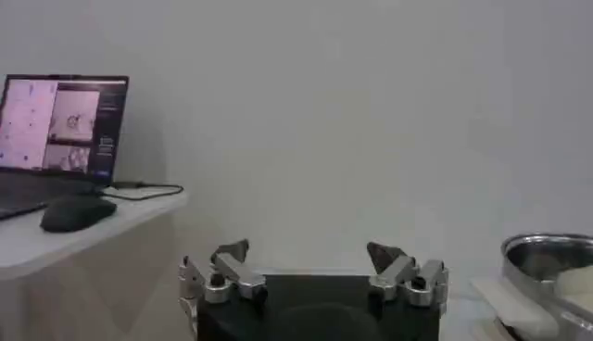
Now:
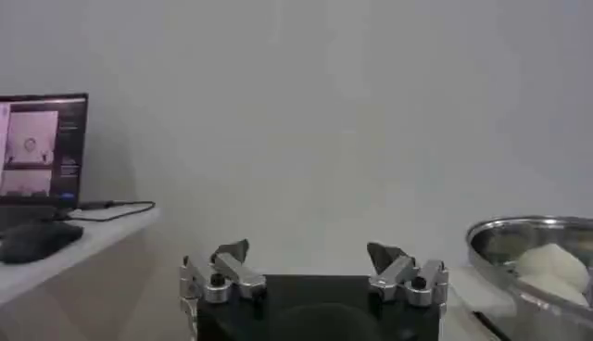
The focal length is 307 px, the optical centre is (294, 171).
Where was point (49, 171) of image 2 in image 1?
[88, 149]
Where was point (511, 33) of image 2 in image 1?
[570, 36]
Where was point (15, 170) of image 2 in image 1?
[57, 145]
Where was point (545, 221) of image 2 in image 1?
[589, 241]
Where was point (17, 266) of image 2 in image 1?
[54, 235]
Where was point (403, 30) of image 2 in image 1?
[448, 28]
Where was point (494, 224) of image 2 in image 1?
[533, 239]
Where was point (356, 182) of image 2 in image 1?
[384, 182]
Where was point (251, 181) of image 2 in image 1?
[278, 173]
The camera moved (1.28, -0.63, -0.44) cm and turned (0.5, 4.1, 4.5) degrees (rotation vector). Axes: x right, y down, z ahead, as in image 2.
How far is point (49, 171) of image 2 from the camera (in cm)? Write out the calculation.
In image 1: (88, 149)
Lens distortion: small
Without the rotation = (88, 149) rotated by (-0.5, -4.1, -4.5) degrees = (54, 169)
Parallax in x = 54 − 49 = 5 px, too small to triangulate
Estimated depth ≈ 66.7 cm
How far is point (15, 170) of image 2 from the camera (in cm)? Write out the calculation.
In image 1: (57, 145)
Lens distortion: small
Without the rotation = (57, 145) rotated by (-0.5, -4.1, -4.5) degrees = (19, 167)
Parallax in x = 19 − 15 = 4 px, too small to triangulate
Estimated depth ≈ 68.8 cm
